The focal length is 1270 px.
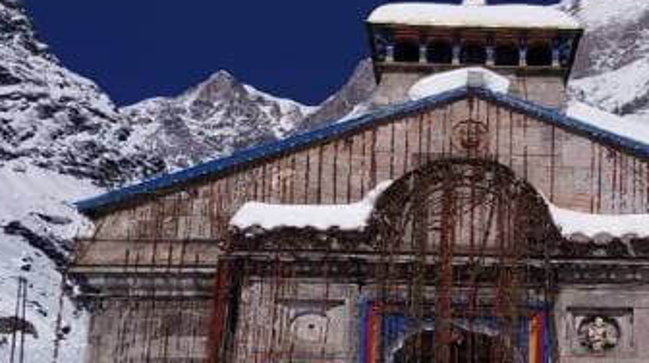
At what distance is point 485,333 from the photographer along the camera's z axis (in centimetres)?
2448

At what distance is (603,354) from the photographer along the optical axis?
23.9 m

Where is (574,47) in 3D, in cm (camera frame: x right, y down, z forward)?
(720, -388, 3632)

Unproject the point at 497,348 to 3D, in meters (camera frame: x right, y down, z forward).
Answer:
(3.40, 3.30, 24.85)

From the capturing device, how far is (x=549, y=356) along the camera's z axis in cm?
2418

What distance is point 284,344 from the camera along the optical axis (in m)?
24.8

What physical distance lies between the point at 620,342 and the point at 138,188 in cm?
1017

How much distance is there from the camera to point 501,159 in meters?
26.3

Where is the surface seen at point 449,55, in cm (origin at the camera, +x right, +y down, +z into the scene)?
(354, -361, 3620)

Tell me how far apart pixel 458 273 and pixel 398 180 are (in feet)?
7.14

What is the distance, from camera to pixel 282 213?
2534cm

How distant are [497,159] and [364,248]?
362 cm

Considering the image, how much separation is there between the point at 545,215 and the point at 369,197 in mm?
3557

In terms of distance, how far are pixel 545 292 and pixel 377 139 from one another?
5.02 meters

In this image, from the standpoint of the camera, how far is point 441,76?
3277cm

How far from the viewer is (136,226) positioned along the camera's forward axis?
2658 centimetres

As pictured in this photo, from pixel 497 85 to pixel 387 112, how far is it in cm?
419

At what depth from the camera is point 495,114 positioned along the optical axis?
2680 centimetres
